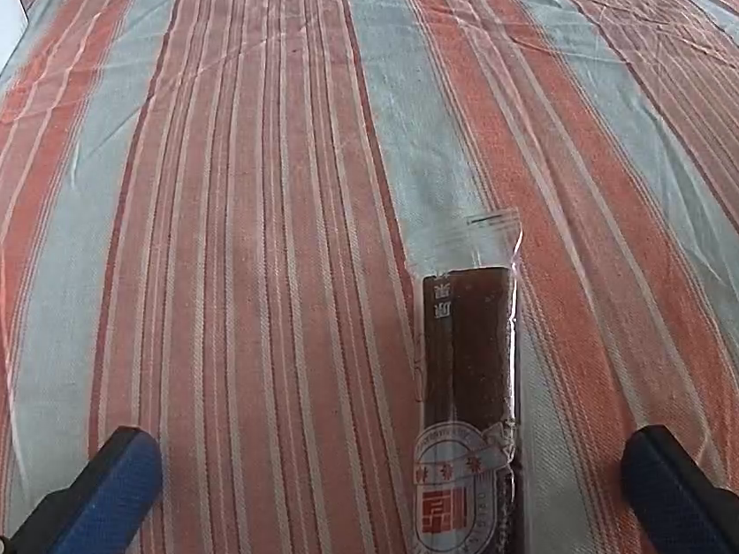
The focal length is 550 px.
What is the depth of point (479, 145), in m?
0.170
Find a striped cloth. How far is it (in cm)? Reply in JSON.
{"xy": [249, 92], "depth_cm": 18.7}
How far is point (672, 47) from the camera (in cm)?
21.5
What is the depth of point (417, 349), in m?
0.129
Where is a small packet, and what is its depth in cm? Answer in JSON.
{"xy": [470, 503], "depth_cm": 8.9}
